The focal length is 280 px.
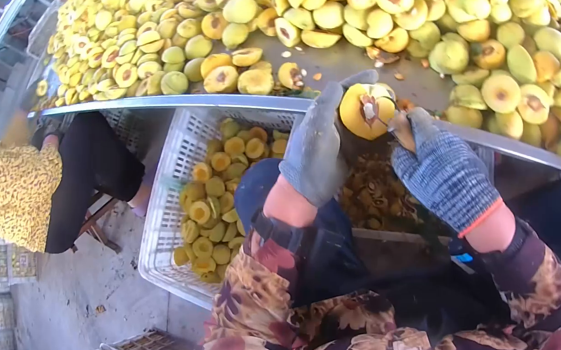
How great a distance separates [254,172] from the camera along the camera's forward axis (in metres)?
0.414

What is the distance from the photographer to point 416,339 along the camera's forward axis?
201mm

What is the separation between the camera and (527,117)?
0.988 ft

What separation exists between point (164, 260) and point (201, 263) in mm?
119

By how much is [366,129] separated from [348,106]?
32mm

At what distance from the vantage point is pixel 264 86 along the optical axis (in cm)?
46.2

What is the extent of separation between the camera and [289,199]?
288mm

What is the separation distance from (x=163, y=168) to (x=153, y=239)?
0.625 feet

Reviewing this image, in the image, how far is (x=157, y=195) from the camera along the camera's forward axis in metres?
0.692

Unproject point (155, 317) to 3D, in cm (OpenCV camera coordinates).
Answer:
(-51.4, 53.5, 92.4)

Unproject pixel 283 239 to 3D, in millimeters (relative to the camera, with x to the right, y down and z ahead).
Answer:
(3, 67, 290)

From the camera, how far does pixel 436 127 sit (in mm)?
244

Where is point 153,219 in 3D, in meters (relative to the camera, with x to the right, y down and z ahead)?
(-0.340, 0.107, 0.686)

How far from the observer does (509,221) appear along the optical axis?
202 millimetres

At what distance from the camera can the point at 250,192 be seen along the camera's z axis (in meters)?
0.399
